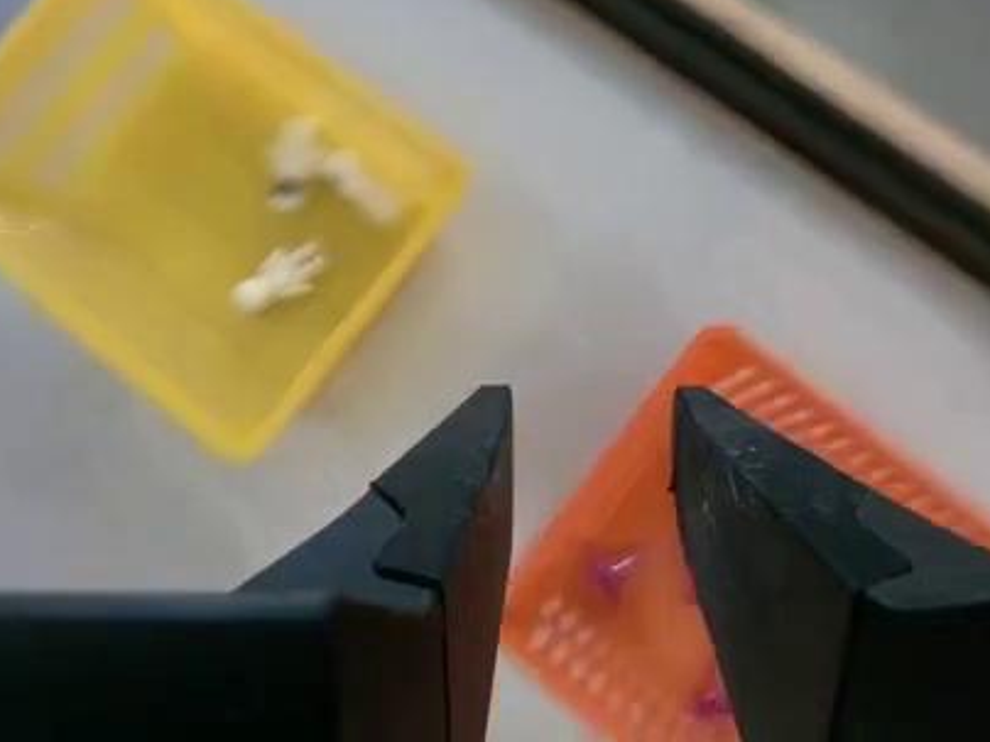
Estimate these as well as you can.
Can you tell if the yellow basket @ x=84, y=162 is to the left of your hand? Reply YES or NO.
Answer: YES
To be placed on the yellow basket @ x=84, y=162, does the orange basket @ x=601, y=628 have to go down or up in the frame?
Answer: up
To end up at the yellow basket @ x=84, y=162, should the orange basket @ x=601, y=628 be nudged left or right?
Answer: left
